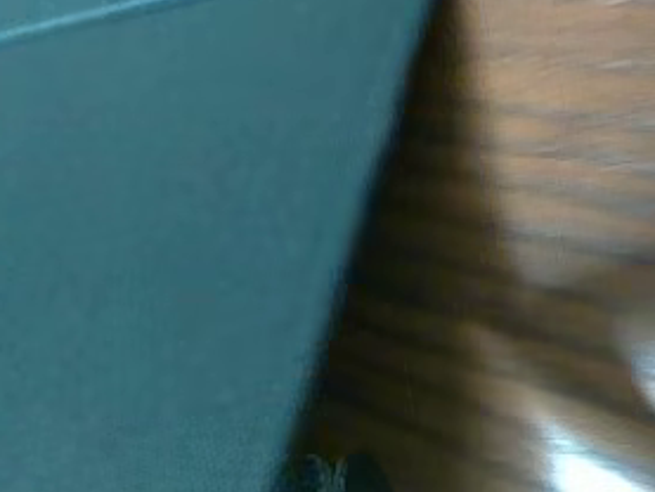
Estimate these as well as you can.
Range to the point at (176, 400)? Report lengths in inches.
4.5 inches
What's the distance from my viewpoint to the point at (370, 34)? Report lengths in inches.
4.7 inches
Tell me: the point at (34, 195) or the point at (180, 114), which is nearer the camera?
the point at (180, 114)
